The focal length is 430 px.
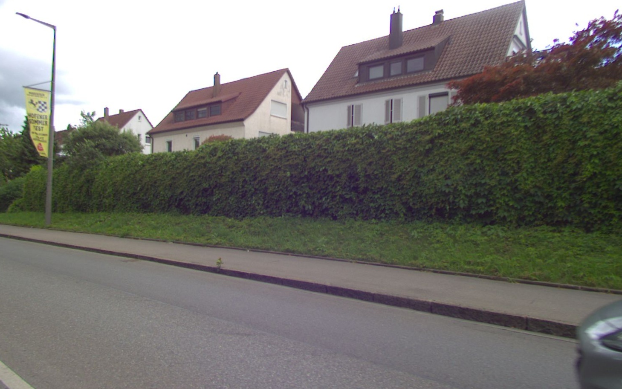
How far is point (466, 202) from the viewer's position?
35.0 ft

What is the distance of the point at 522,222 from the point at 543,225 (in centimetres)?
41

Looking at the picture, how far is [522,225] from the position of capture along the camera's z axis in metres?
10.2

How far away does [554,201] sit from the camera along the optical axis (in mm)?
9723

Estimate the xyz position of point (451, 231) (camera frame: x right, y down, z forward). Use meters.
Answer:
(3.30, 0.85, 10.35)

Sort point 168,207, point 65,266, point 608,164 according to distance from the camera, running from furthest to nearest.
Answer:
point 168,207, point 65,266, point 608,164

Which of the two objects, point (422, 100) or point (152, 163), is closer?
point (152, 163)

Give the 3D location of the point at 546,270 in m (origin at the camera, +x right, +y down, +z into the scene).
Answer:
(4.25, 1.34, 8.08)

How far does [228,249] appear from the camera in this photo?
504 inches

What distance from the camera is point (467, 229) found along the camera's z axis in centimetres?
1043

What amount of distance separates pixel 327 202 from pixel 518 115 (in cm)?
570

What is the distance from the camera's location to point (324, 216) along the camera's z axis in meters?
13.4

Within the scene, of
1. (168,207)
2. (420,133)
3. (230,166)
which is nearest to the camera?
(420,133)

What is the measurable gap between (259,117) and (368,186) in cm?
2180

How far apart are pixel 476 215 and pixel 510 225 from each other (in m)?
0.83

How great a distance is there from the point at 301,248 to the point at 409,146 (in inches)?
156

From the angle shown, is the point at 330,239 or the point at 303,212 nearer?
the point at 330,239

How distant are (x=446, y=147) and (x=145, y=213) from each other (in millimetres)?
14933

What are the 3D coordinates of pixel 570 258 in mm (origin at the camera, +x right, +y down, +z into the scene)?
(4803, 1164, 8331)

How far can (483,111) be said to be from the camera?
1087cm

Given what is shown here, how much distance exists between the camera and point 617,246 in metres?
8.36

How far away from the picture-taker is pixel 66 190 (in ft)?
82.4

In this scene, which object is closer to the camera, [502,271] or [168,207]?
[502,271]
